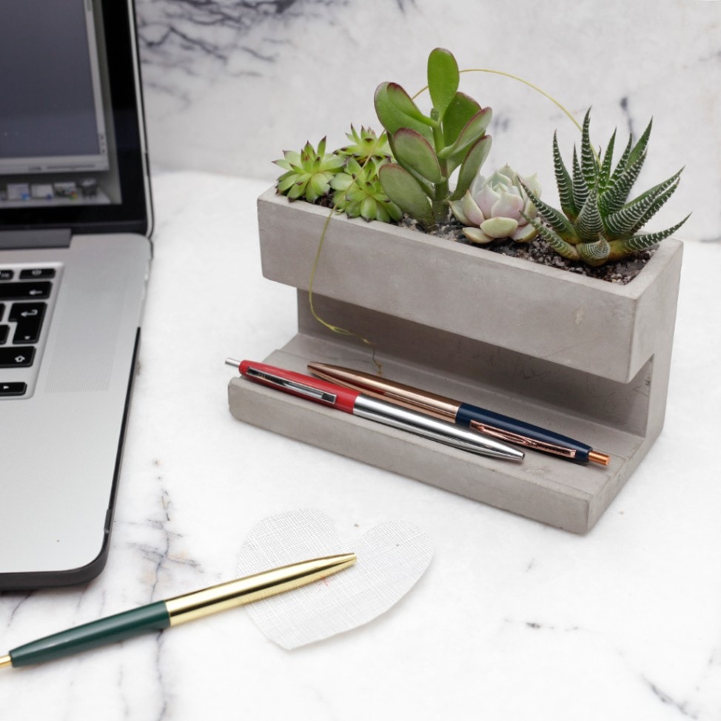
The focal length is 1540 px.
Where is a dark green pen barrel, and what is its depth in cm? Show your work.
Location: (94, 635)
Opposite edges: (12, 659), (166, 613)
Apparent span = √((166 − 12)² + (659 − 613)²) = 161 px
Real span ≈ 5.8 cm
Depth = focal length × real span ÷ apparent span = 1540 × 5.8 ÷ 161 = 55.5 cm
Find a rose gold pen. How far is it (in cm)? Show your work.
Location: (461, 414)
Opposite edges: (308, 365), (608, 460)
Apparent span = √((608 − 308)² + (460 − 365)²) = 315 px
Real span ≈ 12.9 cm
Depth = focal length × real span ÷ apparent span = 1540 × 12.9 ÷ 315 = 63.1 cm
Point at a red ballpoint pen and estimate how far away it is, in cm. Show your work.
Location: (372, 409)
Opposite edges: (226, 360), (521, 458)
Apparent span = √((521 − 226)² + (458 − 360)²) = 311 px
Real span ≈ 12.9 cm
Depth = focal length × real span ÷ apparent span = 1540 × 12.9 ÷ 311 = 63.9 cm
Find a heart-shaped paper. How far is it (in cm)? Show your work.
Location: (338, 590)
Opposite edges: (240, 575), (430, 559)
Apparent span = √((430 − 240)² + (575 − 559)²) = 191 px
Real span ≈ 7.3 cm
Depth = focal length × real span ÷ apparent span = 1540 × 7.3 ÷ 191 = 58.9 cm
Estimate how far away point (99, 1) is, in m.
0.713
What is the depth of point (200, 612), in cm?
57.2
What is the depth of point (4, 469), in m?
0.615
